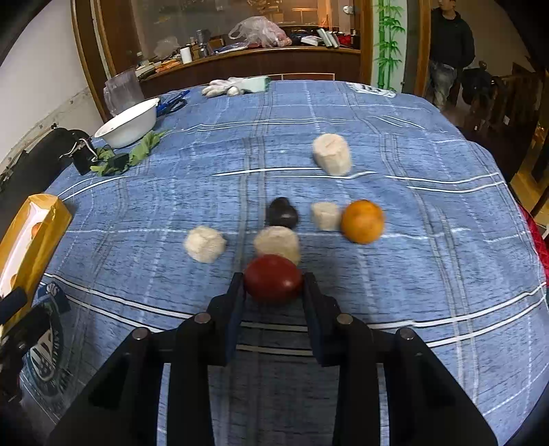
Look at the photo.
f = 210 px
How far is point (160,115) from where the picture was taken in cm?

38.7

How far is point (105,132) from where the picture was taken in cm?

30.2

How far is point (183,327) from where the picture was taken in cm?

6.7

How far is point (193,190) from where the picture was taken in cm?

18.1

How far is point (242,209) from where the picture was taken in cm?

17.4

